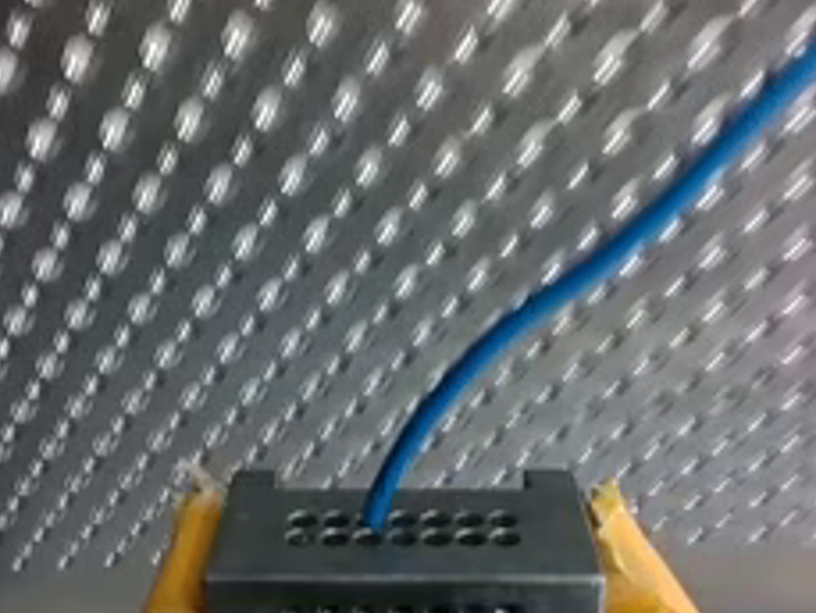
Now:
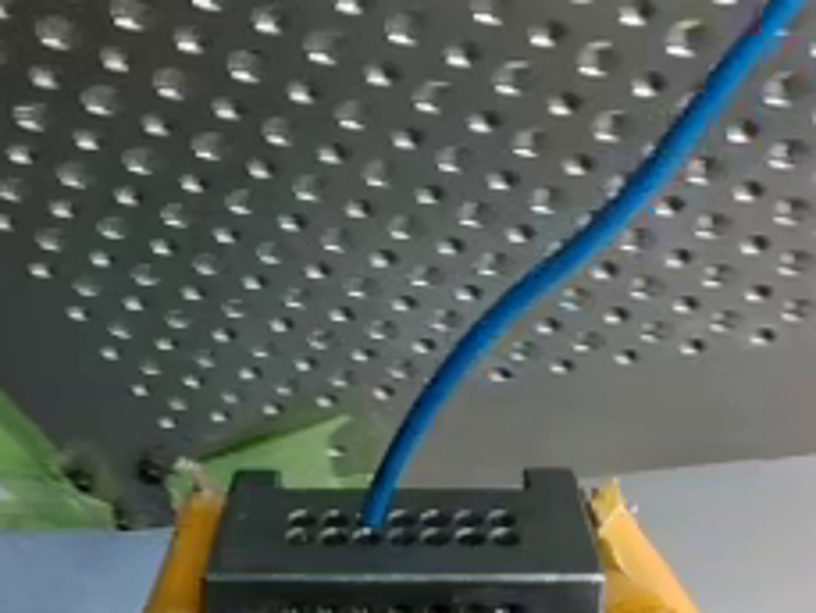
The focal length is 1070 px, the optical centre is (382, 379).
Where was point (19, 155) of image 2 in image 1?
out of view
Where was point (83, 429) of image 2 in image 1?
out of view
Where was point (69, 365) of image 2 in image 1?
out of view
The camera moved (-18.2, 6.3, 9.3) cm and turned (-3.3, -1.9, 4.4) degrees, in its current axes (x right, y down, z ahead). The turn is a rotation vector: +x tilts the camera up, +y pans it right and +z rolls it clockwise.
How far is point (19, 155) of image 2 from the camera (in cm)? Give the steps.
In image 1: out of view, so can't triangulate
Estimated depth ≈ 29.0 cm
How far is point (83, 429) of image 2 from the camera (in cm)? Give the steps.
In image 1: out of view, so can't triangulate
Estimated depth ≈ 39.1 cm
